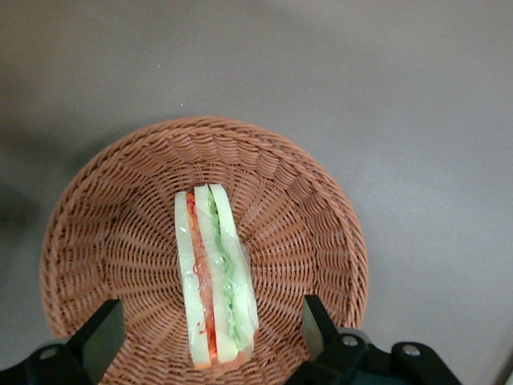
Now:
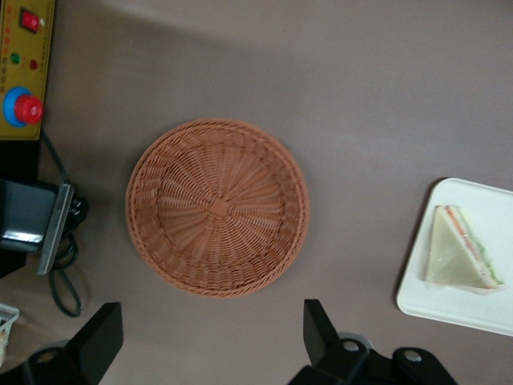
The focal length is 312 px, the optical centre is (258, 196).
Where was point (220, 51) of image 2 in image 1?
[267, 19]
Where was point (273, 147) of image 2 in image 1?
[329, 192]
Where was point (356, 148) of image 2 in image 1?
[447, 219]
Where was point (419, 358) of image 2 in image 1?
on the gripper
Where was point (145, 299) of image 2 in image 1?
out of view
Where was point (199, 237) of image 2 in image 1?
[165, 309]
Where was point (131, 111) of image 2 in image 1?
[100, 81]
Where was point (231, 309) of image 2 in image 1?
out of view
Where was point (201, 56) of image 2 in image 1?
[236, 19]
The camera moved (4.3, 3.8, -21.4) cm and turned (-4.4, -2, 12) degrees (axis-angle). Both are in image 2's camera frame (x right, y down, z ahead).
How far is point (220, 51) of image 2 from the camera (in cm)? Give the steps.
Match in image 1: (267, 19)
Lens distortion: small
Corrected for the turn = (267, 19) rotated by (4.4, 2, -12) degrees = (237, -13)
Parallax in y = -13 - 51 = -64 px
Pixels from centre = -13 - 196 = -209 px
Depth = (focal length * move down - pixels from centre * move ahead) / parallax = (312 * 3.8 - (-209) * (-21.4)) / (-64) = (1185.6 - 4472.6) / (-64) = -3287 / (-64) = 51.4 cm
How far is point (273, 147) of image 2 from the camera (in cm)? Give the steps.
Match in image 1: (329, 192)
Lens distortion: small
Corrected for the turn = (329, 192) rotated by (4.4, 2, -12) degrees = (336, 152)
Parallax in x = 336 - 273 = 63 px
Pixels from centre = 336 - 258 = 78 px
Depth = (focal length * move right - pixels from centre * move ahead) / parallax = (312 * 4.3 - 78 * (-21.4)) / 63 = (1341.6 - (-1669.2)) / 63 = 3010.8 / 63 = 47.8 cm
